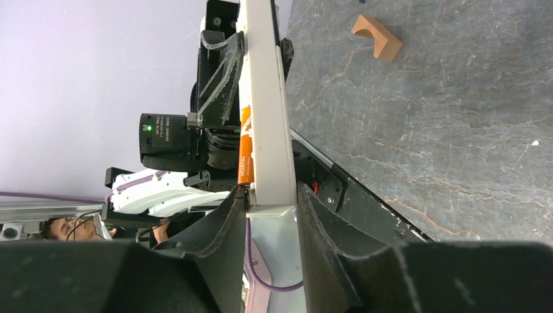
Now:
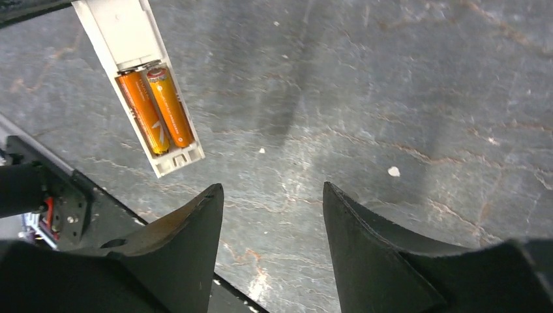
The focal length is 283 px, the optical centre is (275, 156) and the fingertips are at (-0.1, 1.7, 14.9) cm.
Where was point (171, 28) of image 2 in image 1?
[432, 41]
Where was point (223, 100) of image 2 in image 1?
[486, 96]
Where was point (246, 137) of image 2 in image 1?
[513, 130]
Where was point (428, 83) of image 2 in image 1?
out of view
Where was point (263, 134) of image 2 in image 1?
[538, 126]
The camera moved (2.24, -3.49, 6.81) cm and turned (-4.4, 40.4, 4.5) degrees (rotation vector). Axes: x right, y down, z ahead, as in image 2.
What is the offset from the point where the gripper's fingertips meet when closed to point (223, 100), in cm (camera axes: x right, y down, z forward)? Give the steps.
In image 1: (486, 96)
Lens distortion: small, but the point shifts too little to triangulate reliably
Estimated depth ≈ 23.8 cm
Right of the camera = (x - centre x) * depth / focal length = (223 - 275) * 23.8 / 283 = -4.4 cm
Down from the camera = (y - centre y) * depth / focal length = (100 - 156) * 23.8 / 283 = -4.7 cm
Offset = (right, down, depth) - fingertips = (-4.4, -4.7, 23.8) - (-0.1, 1.7, 14.9) = (-4.3, -6.4, 8.9) cm
Between the fingers? no
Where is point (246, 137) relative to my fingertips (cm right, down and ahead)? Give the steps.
In image 1: (513, 130)
Lens distortion: small
With the camera's turn undone = (513, 130) rotated by (4.4, -40.4, -4.5) degrees = (272, 108)
Shift in y = 108 - 137 = -29 px
Pixels from centre = 108 - 156 = -48 px
Depth = (focal length * move down - pixels from centre * move ahead) / shift = (283 * (-3.49) - (-48) * 6.81) / (-29) = (-987.67 - (-326.88)) / (-29) = -660.79 / (-29) = 22.8 cm
Right of the camera = (x - centre x) * depth / focal length = (246 - 275) * 22.8 / 283 = -2.3 cm
Down from the camera = (y - centre y) * depth / focal length = (137 - 156) * 22.8 / 283 = -1.5 cm
Offset = (right, down, depth) - fingertips = (-2.3, -1.5, 22.8) - (-0.1, 1.7, 14.9) = (-2.2, -3.2, 7.9) cm
Between the fingers? no
